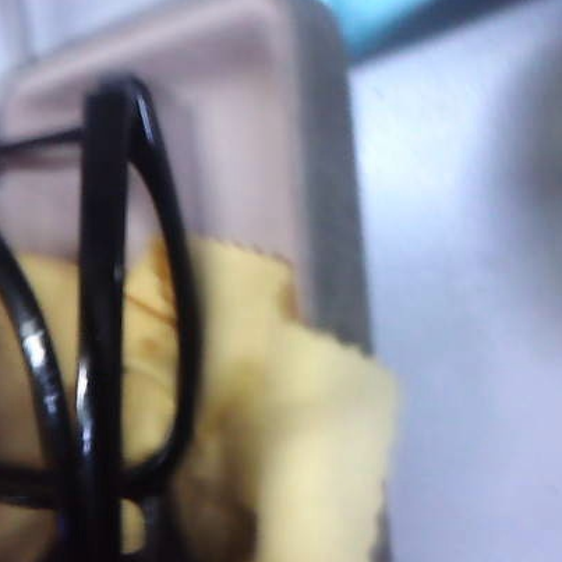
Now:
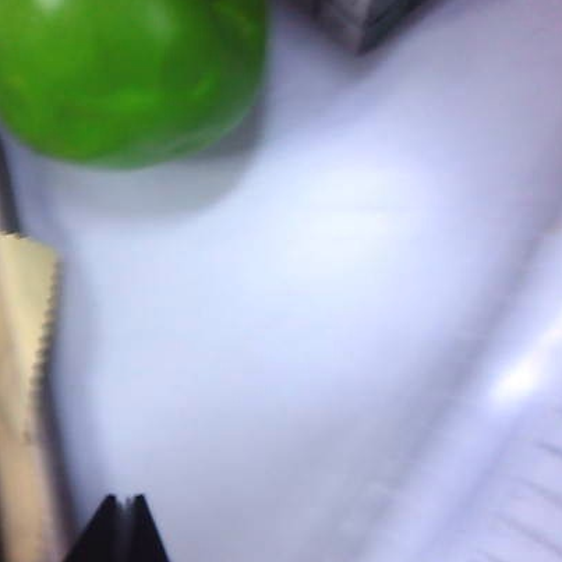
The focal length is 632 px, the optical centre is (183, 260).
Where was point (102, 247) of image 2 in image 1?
out of view
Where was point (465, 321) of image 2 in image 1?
out of view
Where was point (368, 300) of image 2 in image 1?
out of view
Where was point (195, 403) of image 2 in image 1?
out of view
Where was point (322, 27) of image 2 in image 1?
out of view
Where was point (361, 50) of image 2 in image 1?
out of view
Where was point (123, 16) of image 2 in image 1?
out of view
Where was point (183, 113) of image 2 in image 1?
out of view
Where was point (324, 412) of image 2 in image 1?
out of view
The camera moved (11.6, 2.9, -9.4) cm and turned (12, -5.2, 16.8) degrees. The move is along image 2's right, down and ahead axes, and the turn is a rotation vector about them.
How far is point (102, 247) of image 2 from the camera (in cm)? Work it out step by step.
In image 1: out of view, so can't triangulate
Estimated depth ≈ 19.9 cm
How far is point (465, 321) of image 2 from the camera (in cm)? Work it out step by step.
In image 1: out of view, so can't triangulate
Estimated depth ≈ 17.3 cm
